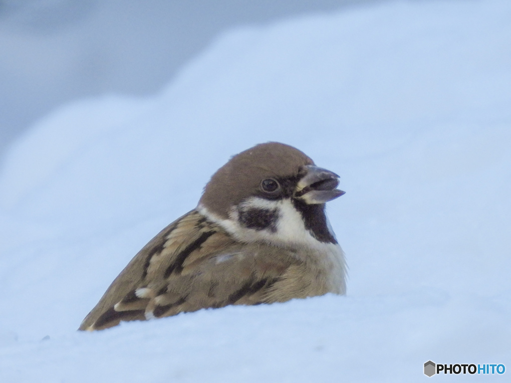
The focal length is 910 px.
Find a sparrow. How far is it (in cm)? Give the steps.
Location: (236, 244)
Edges: (81, 323), (341, 191)
Apparent size = sqrt((341 - 81)**2 + (323 - 191)**2) = 292 px
True size ~ 7.4 cm
Depth = focal length * true size / apparent size = 910 * 7.4 / 292 = 23.1 cm
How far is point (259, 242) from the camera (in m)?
0.231
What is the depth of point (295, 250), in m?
0.231
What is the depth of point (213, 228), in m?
0.237
